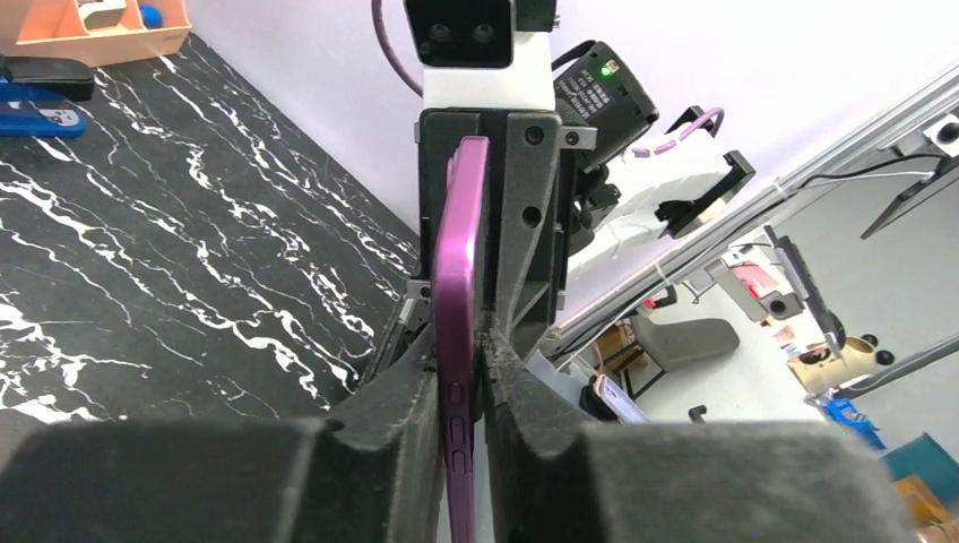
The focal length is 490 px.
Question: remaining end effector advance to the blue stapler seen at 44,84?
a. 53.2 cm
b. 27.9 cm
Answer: b. 27.9 cm

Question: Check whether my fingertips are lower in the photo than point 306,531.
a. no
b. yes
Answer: a. no

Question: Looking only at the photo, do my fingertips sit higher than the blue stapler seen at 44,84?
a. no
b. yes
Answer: a. no

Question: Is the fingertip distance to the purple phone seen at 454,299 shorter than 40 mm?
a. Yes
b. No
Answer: b. No

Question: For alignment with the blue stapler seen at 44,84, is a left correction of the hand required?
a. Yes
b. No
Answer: a. Yes

